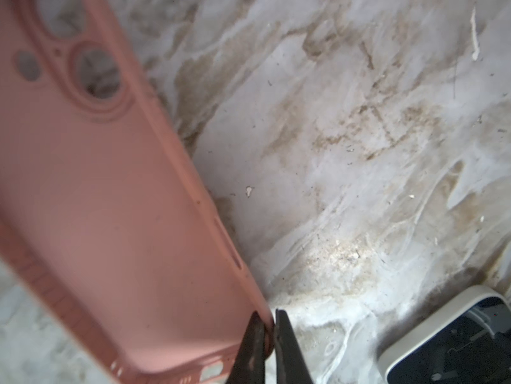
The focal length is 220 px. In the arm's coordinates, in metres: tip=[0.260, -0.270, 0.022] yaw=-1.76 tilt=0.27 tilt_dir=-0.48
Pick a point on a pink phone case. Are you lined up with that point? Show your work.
Pink phone case: pixel (84, 199)
Where the gripper would land: (267, 303)
Error right in the image ≈ -0.073 m
Error up in the image ≈ 0.052 m
Image right, in the arm's axes = (cos(yaw), sin(yaw)) = (cos(-1.76), sin(-1.76)) = (-0.188, -0.982)
Image up, in the arm's axes = (-sin(yaw), cos(yaw)) = (0.982, -0.188)
Move = error right × image right + error up × image up = -0.073 × (-0.188, -0.982) + 0.052 × (0.982, -0.188) = (0.065, 0.062) m
Goal = tip + move = (0.260, -0.270) + (0.065, 0.062) = (0.325, -0.208) m
Distance to move = √(0.065² + 0.062²) = 0.090 m
Lined up (within 0.02 m)? 0.090 ≥ 0.02, so no
